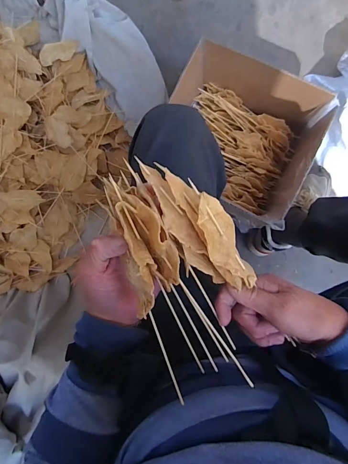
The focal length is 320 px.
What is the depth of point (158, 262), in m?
0.29
